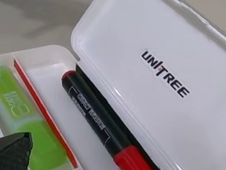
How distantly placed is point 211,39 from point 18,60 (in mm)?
168

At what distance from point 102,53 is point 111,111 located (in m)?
0.07

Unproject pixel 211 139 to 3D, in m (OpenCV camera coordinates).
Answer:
(0.069, 0.038, 0.230)

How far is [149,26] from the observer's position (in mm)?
287

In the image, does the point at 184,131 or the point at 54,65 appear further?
the point at 54,65

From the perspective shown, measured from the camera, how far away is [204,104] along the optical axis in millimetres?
242

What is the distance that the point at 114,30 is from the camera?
12.16 inches

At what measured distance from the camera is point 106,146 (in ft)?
0.80

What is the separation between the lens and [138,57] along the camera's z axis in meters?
0.29

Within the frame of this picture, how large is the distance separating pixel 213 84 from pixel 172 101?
34 millimetres

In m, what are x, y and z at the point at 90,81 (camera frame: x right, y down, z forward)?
(-0.019, -0.003, 0.287)

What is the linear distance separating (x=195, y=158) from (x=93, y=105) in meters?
0.09

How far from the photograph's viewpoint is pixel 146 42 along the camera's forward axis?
286 millimetres

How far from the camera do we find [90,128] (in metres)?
0.27

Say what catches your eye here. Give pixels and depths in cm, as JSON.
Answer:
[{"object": "red marker", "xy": [107, 129], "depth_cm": 24.7}, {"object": "lid", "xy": [191, 78], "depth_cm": 25.3}]

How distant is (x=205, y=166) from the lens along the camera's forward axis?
0.733 feet
